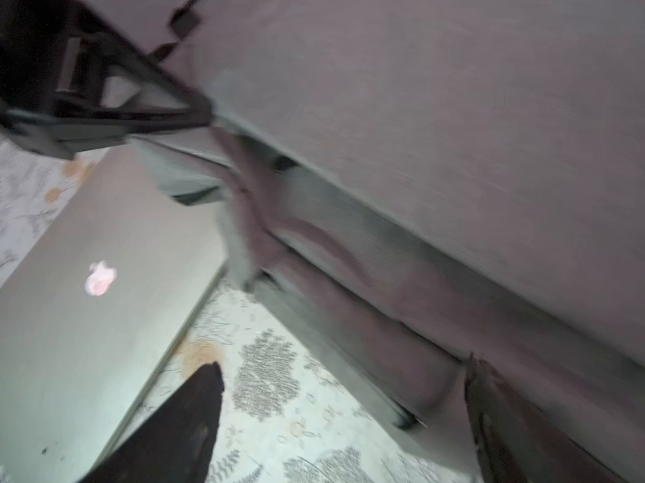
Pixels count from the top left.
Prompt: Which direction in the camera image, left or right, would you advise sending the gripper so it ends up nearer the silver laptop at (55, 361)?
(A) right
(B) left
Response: B

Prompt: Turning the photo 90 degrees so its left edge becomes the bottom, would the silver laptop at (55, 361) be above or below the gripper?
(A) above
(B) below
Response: B

